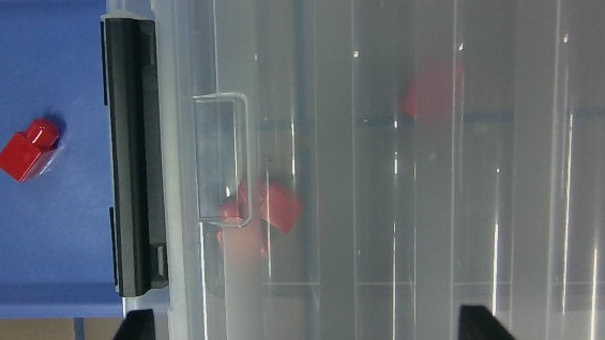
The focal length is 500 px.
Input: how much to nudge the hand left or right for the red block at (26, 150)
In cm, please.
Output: 23.5 cm left
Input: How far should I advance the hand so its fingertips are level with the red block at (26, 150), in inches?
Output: 11.8 in
